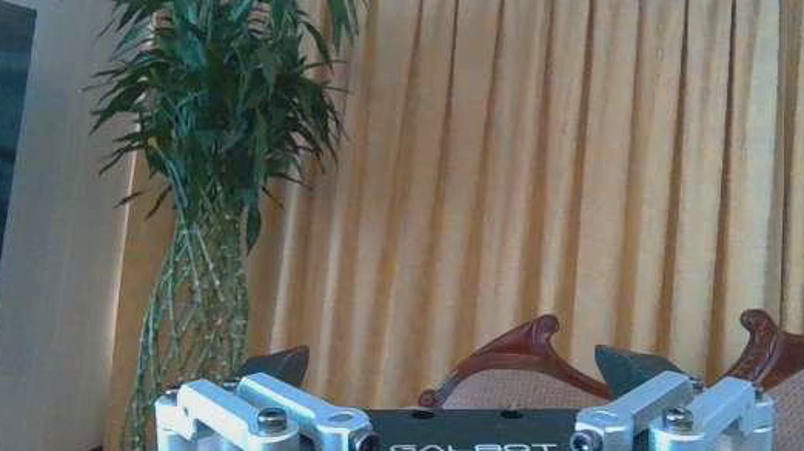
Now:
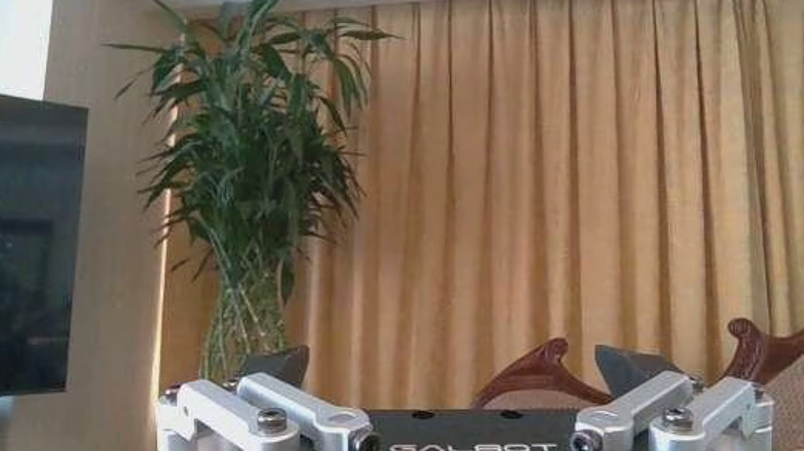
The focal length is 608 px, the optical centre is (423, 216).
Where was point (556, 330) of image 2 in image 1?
[546, 306]
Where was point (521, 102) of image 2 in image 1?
[531, 53]
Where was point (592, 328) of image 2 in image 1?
[585, 308]
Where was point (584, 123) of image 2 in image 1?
[598, 82]
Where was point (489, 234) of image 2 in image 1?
[482, 196]
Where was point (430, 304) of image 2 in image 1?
[412, 266]
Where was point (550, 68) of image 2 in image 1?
[567, 18]
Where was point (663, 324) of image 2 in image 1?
[663, 309]
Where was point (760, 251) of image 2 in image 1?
[778, 239]
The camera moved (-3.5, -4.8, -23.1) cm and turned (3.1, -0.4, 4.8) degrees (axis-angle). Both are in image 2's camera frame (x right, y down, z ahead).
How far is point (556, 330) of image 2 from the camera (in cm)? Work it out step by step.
In image 1: (546, 306)
Lens distortion: small
Without the rotation = (546, 306) rotated by (-3.1, 0.4, -4.8) degrees = (560, 329)
Parallax in x = 560 - 556 = 4 px, too small to triangulate
Depth: about 241.3 cm
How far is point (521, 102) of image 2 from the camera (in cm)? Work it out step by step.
In image 1: (531, 53)
Lens distortion: small
Without the rotation = (531, 53) rotated by (-3.1, 0.4, -4.8) degrees = (521, 79)
Parallax in y = 79 - 102 = -23 px
Pixels from centre = 79 - 216 = -137 px
Depth = (focal length * move down - pixels from centre * move ahead) / parallax = (608 * (-4.8) - (-137) * (-23.1)) / (-23) = (-2918.4 - 3164.7) / (-23) = -6083.1 / (-23) = 264.5 cm
